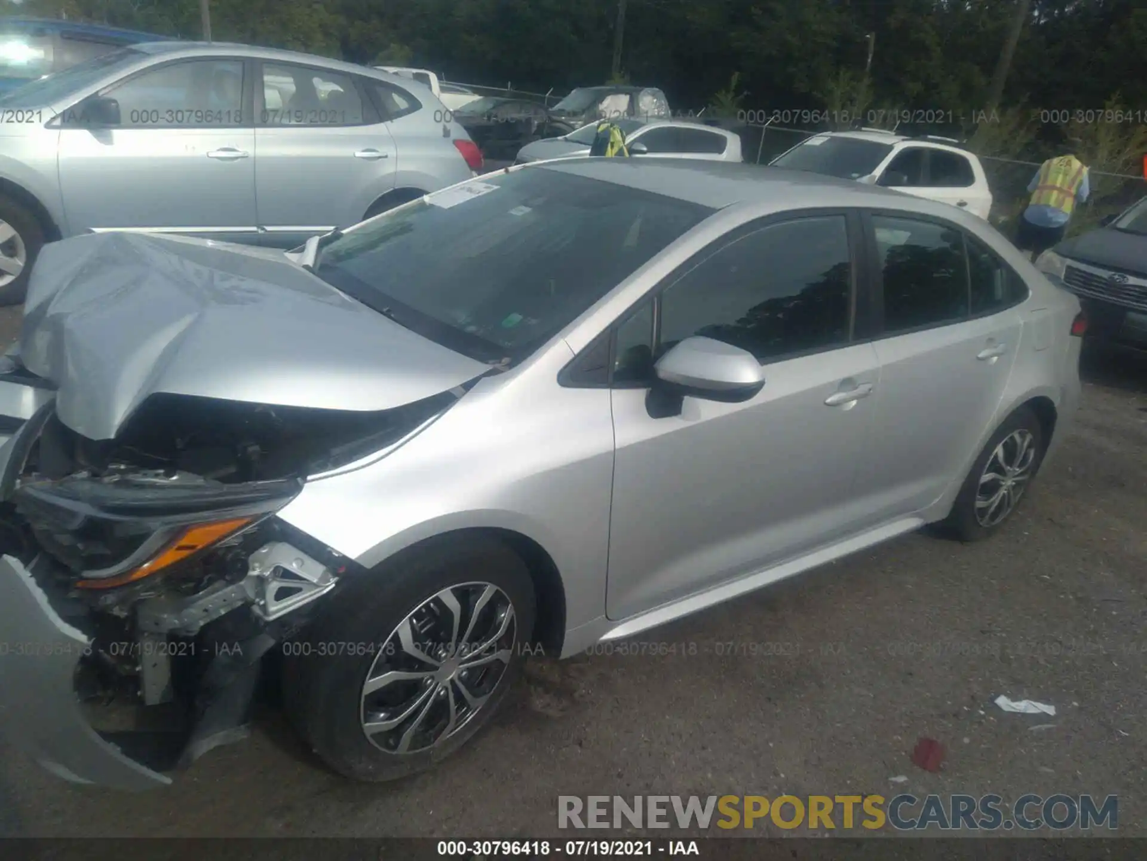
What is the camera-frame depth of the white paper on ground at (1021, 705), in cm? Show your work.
Opposite edges: (994, 702), (1056, 712)
Actual span parallel to the image plane ≈ 22.7 cm
Apparent span = √((1056 − 994)² + (712 − 702)²) = 63 px
Focal length ≈ 940 px
Depth = focal length × actual span / apparent span = 940 × 22.7 / 63 = 338.7 cm
